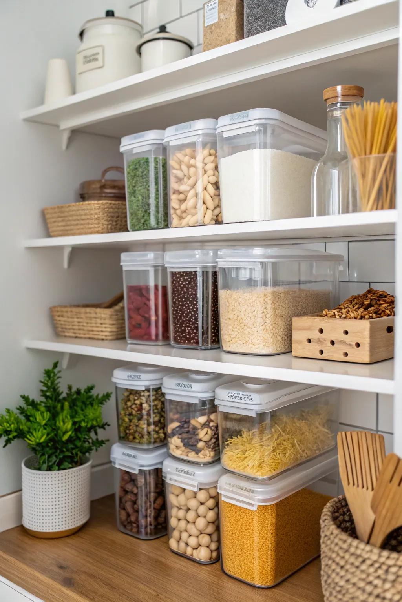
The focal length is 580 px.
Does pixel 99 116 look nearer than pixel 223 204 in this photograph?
No

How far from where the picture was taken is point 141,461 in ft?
4.62

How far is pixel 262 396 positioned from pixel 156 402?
370 millimetres

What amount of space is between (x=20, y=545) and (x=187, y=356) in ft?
2.21

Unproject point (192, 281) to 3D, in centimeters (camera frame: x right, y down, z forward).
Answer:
(-2, -4, 133)

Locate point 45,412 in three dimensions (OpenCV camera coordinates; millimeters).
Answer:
(-396, 284, 1468)

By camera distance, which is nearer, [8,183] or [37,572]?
[37,572]

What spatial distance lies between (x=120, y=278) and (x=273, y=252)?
0.81m

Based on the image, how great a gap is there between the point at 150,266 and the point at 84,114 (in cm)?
48

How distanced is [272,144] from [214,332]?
451 mm

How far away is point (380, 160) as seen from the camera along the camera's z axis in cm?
96

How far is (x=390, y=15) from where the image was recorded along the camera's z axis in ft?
3.06

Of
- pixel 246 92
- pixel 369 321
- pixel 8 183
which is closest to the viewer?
pixel 369 321

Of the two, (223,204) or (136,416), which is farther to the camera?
(136,416)

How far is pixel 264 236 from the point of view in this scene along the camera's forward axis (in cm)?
128

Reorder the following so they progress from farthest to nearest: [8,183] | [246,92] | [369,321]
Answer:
[8,183] → [246,92] → [369,321]

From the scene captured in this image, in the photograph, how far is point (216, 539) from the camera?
4.29 ft

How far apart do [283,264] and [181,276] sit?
26cm

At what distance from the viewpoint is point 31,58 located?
5.29 ft

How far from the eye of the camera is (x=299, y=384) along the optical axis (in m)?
1.27

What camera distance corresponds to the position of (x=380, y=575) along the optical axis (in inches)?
32.8

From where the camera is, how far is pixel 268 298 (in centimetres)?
118

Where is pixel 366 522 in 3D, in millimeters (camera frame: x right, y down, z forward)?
(259, 348, 903)
